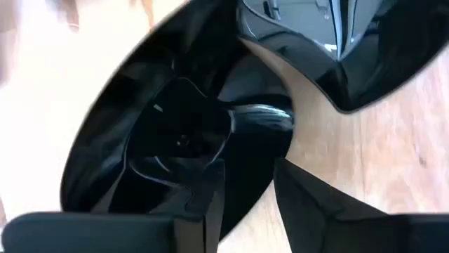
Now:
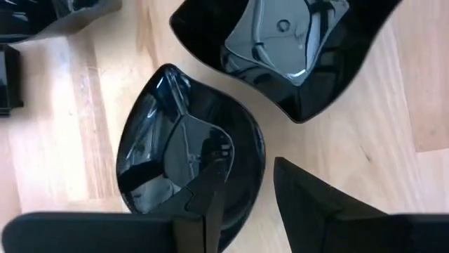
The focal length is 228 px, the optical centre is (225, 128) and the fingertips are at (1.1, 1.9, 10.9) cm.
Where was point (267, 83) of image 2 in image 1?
[299, 55]
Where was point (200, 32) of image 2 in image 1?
out of view
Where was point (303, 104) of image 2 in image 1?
[350, 86]
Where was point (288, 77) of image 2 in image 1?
[326, 49]
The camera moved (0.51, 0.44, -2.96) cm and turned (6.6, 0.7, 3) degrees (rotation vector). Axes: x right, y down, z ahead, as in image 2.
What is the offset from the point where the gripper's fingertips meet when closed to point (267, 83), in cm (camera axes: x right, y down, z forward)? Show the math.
In image 1: (299, 55)
Lens distortion: small
Corrected for the turn = (299, 55) rotated by (-6.6, -0.7, -3) degrees = (291, 80)
Parallax in x = 291 - 267 = 24 px
Pixels from centre = 291 - 225 = 66 px
Depth = (focal length * move right - pixels from centre * move ahead) / parallax = (228 * 0.51 - 66 * (-2.96)) / 24 = (116.28 - (-195.36)) / 24 = 311.64 / 24 = 13.0 cm
Right of the camera = (x - centre x) * depth / focal length = (267 - 225) * 13.0 / 228 = 2.4 cm
Down from the camera = (y - centre y) * depth / focal length = (83 - 128) * 13.0 / 228 = -2.6 cm
Offset = (right, down, depth) - fingertips = (2.4, -2.6, 13.0) - (1.1, 1.9, 10.9) = (1.3, -4.5, 2.1) cm
Is that point where the fingertips would close? no
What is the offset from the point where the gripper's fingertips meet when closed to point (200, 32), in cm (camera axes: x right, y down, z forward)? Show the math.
In image 1: out of view, so can't triangulate
Estimated depth ~ 12.1 cm
Right of the camera = (x - centre x) * depth / focal length = (200 - 225) * 12.1 / 228 = -1.3 cm
Down from the camera = (y - centre y) * depth / focal length = (32 - 128) * 12.1 / 228 = -5.1 cm
Offset = (right, down, depth) - fingertips = (-1.3, -5.1, 12.1) - (1.1, 1.9, 10.9) = (-2.4, -7.0, 1.2) cm
Is that point where the fingertips would close? no
